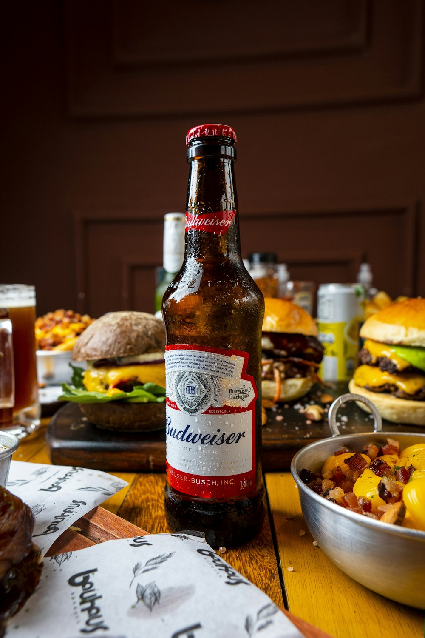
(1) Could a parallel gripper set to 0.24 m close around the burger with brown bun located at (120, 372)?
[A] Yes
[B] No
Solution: A
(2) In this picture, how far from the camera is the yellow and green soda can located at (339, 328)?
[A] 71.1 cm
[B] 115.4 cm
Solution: A
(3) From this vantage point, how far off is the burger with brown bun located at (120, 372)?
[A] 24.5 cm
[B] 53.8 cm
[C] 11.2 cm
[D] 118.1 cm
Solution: B
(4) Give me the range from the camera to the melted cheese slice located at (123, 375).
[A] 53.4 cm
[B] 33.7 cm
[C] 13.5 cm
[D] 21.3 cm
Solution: A
